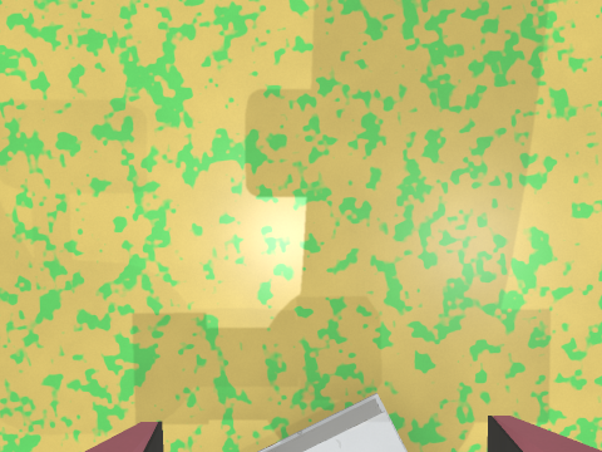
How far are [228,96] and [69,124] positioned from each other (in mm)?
74

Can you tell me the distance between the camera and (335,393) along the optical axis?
23.1 centimetres

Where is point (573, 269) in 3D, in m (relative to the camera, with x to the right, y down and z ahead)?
(0.123, 0.020, 0.229)

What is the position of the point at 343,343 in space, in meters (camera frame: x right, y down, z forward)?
(0.019, 0.054, 0.230)

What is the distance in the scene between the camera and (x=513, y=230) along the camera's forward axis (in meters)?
0.228

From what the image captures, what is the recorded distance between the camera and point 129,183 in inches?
8.91

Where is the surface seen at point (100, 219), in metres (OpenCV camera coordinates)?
(-0.092, -0.003, 0.227)

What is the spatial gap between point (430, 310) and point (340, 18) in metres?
0.138

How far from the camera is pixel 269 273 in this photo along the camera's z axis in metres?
0.228

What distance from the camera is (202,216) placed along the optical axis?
8.94 inches

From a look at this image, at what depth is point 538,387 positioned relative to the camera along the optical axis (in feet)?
0.759

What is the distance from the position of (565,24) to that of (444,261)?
0.384 ft

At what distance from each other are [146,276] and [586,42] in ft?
0.733

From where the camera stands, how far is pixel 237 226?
0.227m

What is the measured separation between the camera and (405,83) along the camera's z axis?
8.85 inches

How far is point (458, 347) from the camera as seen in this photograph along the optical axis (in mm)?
230
